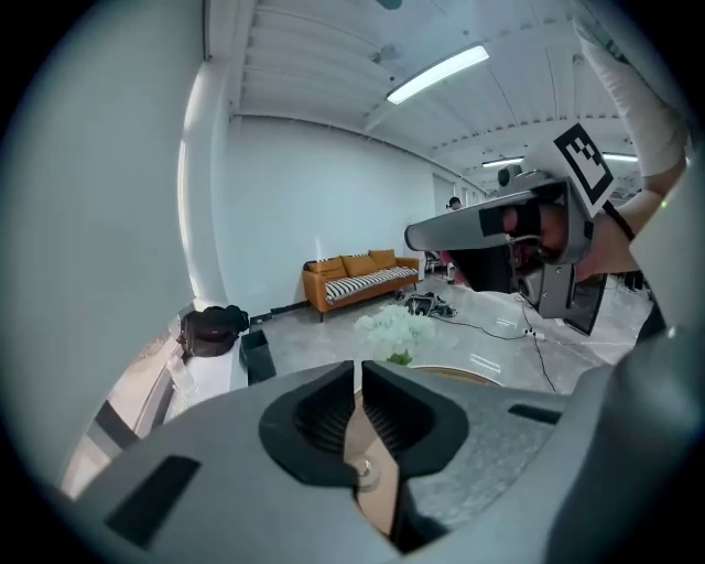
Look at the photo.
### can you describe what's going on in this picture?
it's a fisheye view of a bright indoor room with pale walls, a shiny floor and strip lights on the ceiling. there's a sofa against the far wall, white flowers in the middle and a black bag off to the left. on the right someone's hand is holding a grey device with a black and white square marker on it.

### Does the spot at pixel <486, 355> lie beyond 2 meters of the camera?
nope

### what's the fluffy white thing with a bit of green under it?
it looks like a bunch of white flowers.

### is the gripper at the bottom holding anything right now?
no, it doesn't look like there's anything gripped between its black jaws.

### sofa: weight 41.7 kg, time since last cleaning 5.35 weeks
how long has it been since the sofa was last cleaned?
it's been 5.35 weeks since the sofa was cleaned.

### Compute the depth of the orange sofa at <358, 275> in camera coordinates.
2.44 meters

